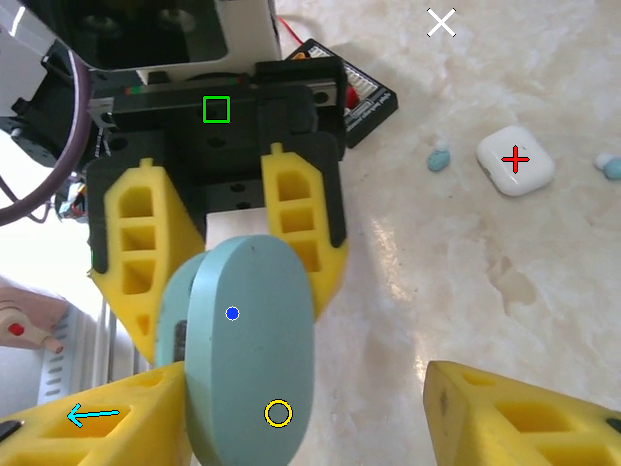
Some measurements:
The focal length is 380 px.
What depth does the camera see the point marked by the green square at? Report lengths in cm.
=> about 13.1 cm
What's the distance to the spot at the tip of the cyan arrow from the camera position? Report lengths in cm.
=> about 6.7 cm
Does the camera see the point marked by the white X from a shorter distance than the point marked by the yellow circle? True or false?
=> false
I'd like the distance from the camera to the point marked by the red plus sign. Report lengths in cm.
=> about 30.4 cm
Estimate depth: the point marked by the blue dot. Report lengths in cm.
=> about 8.5 cm
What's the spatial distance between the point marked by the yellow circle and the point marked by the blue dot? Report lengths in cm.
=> about 3.2 cm
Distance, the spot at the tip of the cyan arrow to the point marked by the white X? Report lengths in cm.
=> about 47.1 cm
